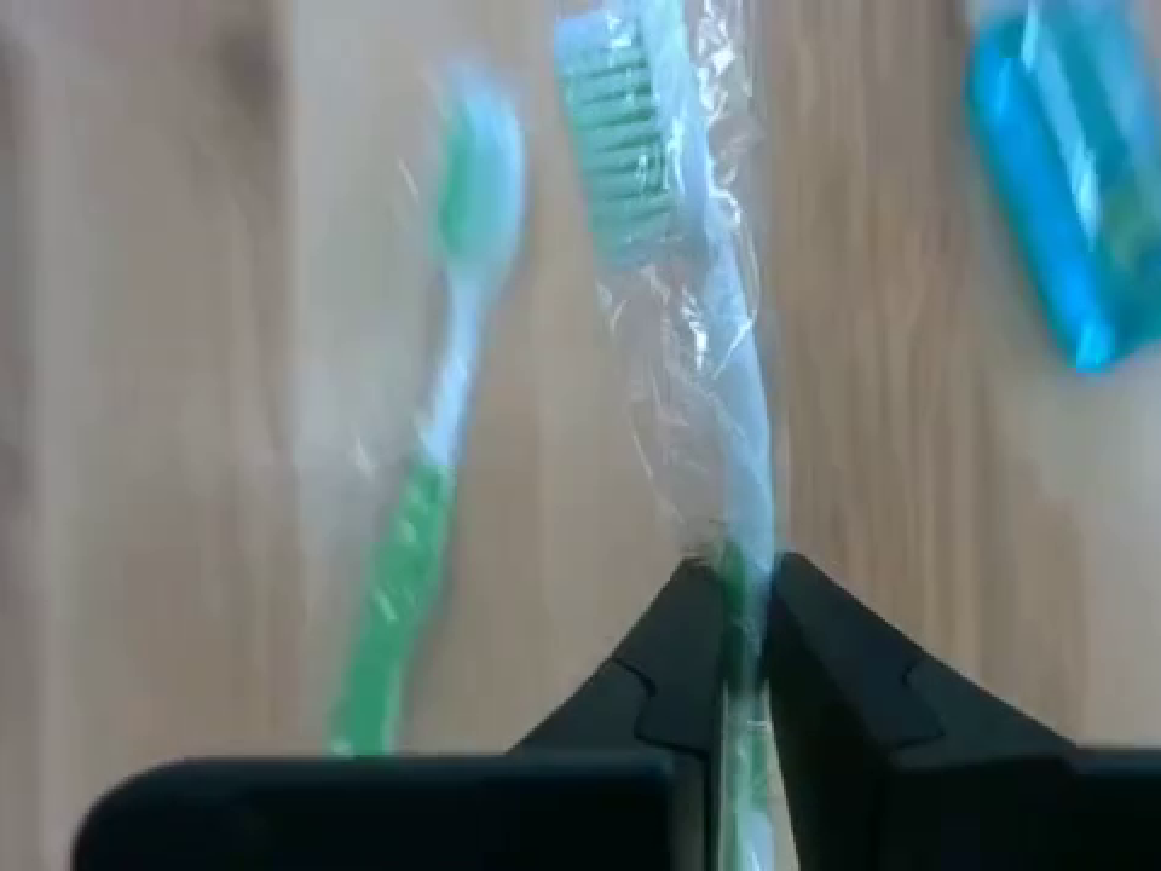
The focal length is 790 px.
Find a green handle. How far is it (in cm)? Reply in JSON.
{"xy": [409, 552], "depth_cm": 14.2}
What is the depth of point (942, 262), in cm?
15.8
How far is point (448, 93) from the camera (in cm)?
14.6
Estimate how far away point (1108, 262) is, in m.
0.146
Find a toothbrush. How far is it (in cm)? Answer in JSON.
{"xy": [480, 218], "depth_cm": 14.6}
